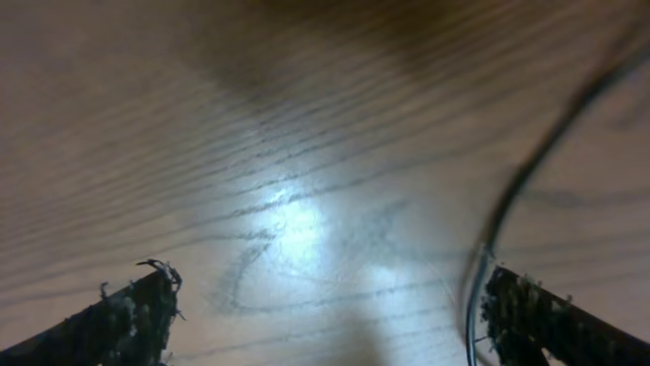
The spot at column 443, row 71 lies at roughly 15cm from the camera.
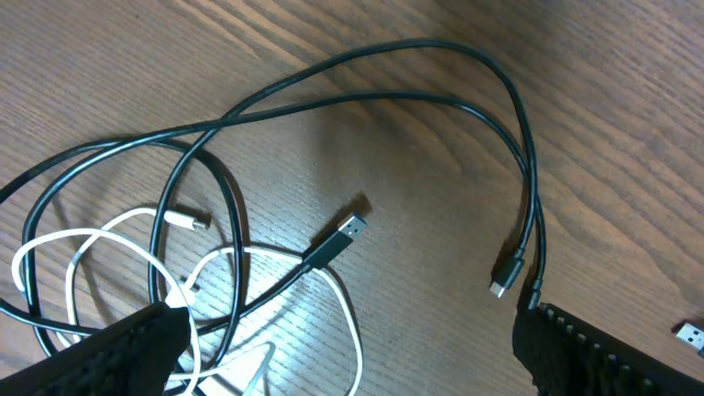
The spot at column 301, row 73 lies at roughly 21cm from the camera.
